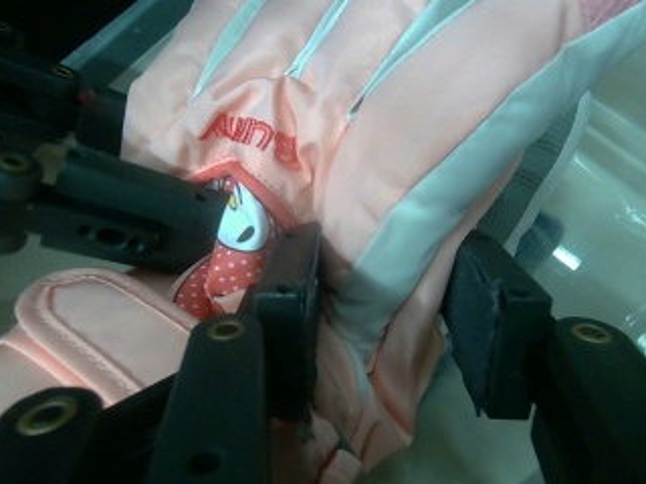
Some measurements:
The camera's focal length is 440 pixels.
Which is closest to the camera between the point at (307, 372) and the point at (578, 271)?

the point at (307, 372)

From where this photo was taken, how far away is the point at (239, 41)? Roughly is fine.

about 0.11 meters

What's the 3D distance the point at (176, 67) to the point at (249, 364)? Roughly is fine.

about 0.09 meters

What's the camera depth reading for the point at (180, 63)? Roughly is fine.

about 0.12 meters

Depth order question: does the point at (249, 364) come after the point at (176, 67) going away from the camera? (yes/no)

no

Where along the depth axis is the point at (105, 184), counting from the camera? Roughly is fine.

about 0.08 meters

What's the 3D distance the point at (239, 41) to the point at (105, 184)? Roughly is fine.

about 0.05 meters

